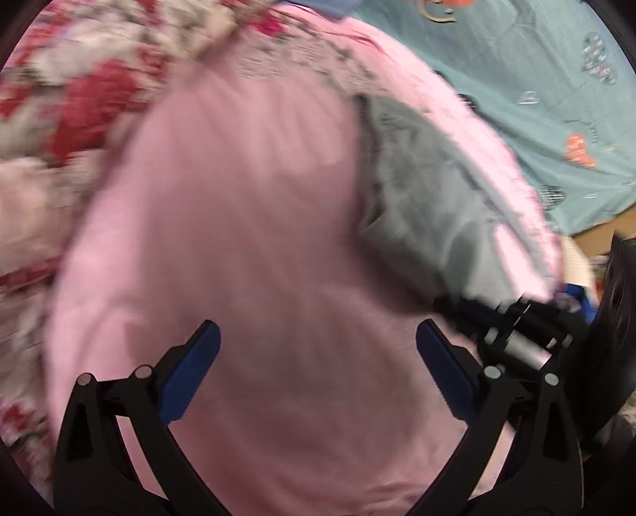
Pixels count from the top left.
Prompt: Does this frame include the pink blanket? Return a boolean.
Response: true

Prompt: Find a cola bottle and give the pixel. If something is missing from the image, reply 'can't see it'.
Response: can't see it

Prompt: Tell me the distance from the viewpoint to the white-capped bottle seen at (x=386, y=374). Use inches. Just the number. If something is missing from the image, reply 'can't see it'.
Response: can't see it

